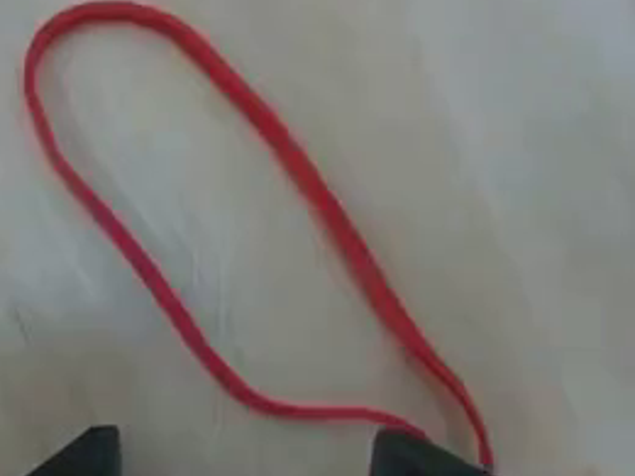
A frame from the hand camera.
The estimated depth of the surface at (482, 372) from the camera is 13 cm.
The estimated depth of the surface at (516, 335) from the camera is 13 cm.
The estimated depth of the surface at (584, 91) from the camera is 14 cm.
